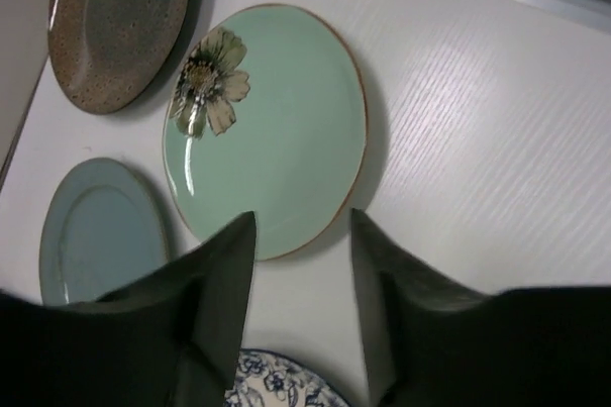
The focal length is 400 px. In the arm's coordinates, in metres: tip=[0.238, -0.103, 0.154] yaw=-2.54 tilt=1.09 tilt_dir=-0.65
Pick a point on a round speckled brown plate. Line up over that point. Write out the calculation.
Round speckled brown plate: at (118, 13)
Going straight down, the gripper lands at: (416, 217)
Error right in the image ≈ -0.302 m
Error up in the image ≈ 0.219 m
Image right, in the arm's axes = (cos(yaw), sin(yaw)) = (cos(-2.54), sin(-2.54)) = (-0.824, -0.566)
Image up, in the arm's axes = (-sin(yaw), cos(yaw)) = (0.566, -0.824)
Move = error right × image right + error up × image up = -0.302 × (-0.824, -0.566) + 0.219 × (0.566, -0.824) = (0.373, -0.010) m
New position = tip + move = (0.238, -0.103) + (0.373, -0.010) = (0.611, -0.113) m
Distance to move = √(0.373² + (-0.010)²) = 0.373 m
Lined up already (within 0.02 m)? 0.373 ≥ 0.02, so no
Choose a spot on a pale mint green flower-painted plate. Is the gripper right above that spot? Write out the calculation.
Pale mint green flower-painted plate: at (275, 134)
Going straight down, the gripper lands at: (416, 217)
Error right in the image ≈ -0.109 m
Error up in the image ≈ 0.067 m
Image right, in the arm's axes = (cos(yaw), sin(yaw)) = (cos(-2.54), sin(-2.54)) = (-0.824, -0.566)
Image up, in the arm's axes = (-sin(yaw), cos(yaw)) = (0.566, -0.824)
Move = error right × image right + error up × image up = -0.109 × (-0.824, -0.566) + 0.067 × (0.566, -0.824) = (0.128, 0.006) m
New position = tip + move = (0.238, -0.103) + (0.128, 0.006) = (0.366, -0.097) m
Distance to move = √(0.128² + 0.006²) = 0.128 m
Lined up (within 0.02 m)? 0.128 ≥ 0.02, so no
